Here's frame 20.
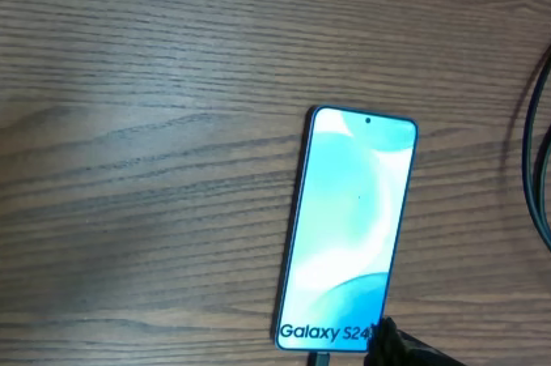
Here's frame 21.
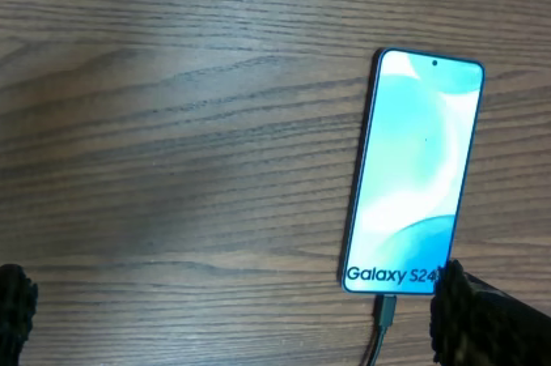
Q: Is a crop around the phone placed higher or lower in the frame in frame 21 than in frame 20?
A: higher
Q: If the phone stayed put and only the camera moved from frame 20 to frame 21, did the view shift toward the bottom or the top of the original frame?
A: the bottom
